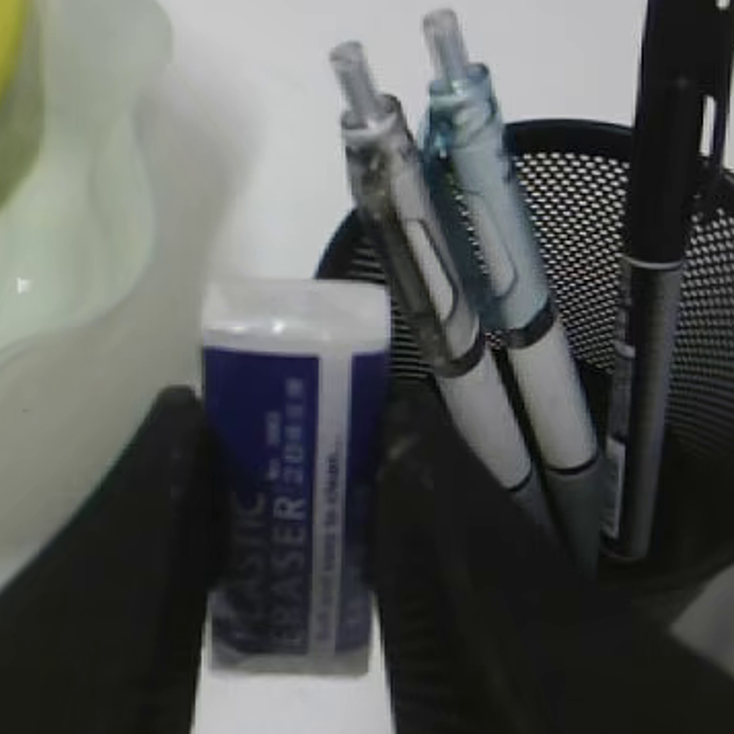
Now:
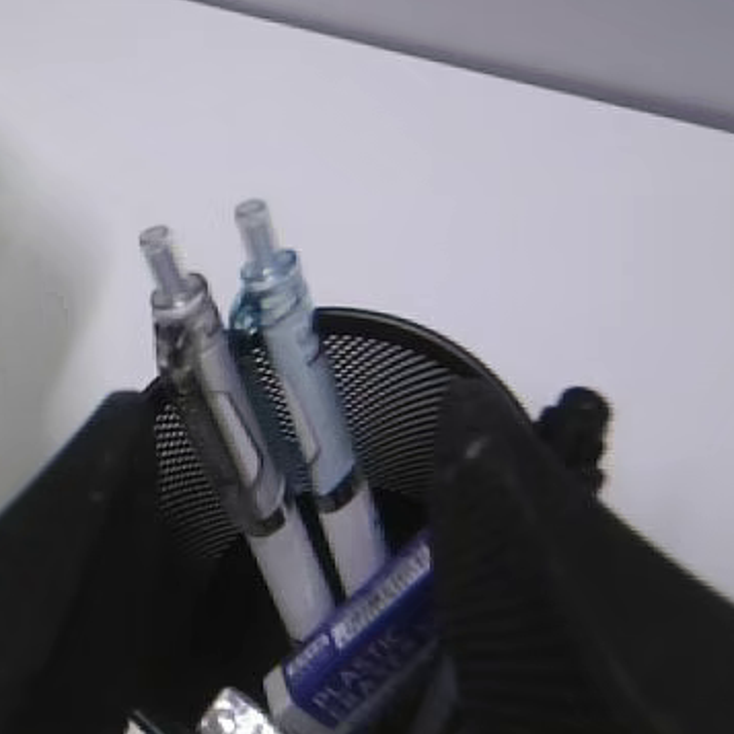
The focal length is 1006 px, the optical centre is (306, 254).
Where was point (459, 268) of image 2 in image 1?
hidden
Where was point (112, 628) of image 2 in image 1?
on the gripper
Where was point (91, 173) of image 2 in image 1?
[244, 46]
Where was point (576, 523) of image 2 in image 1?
on the gripper
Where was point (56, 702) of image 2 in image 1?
on the gripper
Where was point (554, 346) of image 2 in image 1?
hidden
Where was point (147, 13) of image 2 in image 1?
out of view
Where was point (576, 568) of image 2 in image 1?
on the gripper
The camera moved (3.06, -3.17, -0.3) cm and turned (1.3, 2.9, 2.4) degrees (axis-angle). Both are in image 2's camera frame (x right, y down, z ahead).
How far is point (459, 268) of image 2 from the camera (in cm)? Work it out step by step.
In image 1: hidden, so can't triangulate
Depth by eye ≈ 29.2 cm
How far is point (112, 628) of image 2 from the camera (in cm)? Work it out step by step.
In image 1: it moves with the camera, so can't triangulate
Depth by eye ≈ 9.7 cm
